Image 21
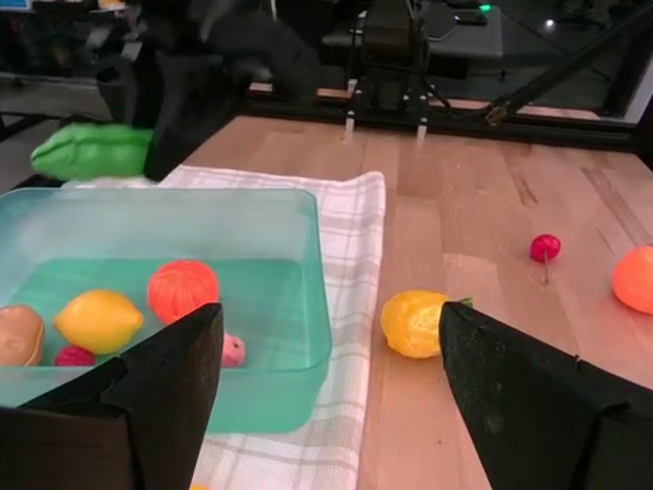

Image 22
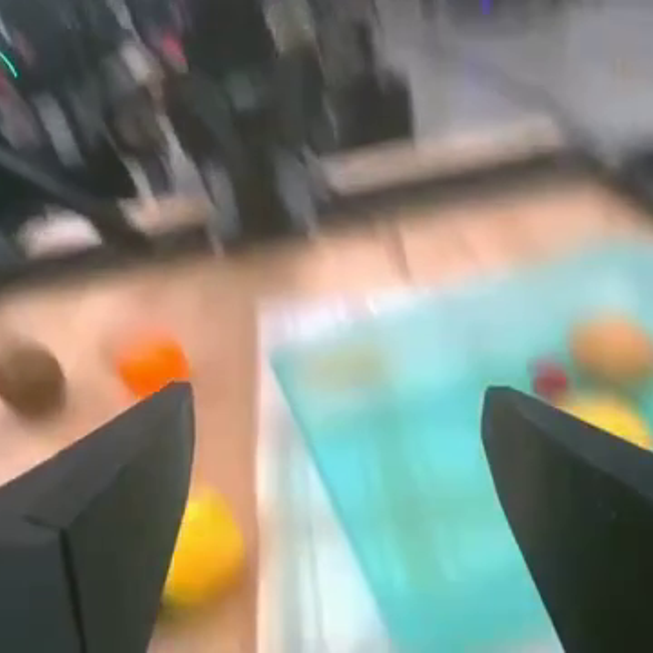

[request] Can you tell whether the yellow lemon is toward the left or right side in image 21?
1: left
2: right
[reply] 1: left
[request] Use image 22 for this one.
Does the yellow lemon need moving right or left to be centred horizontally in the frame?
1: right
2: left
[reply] 1: right
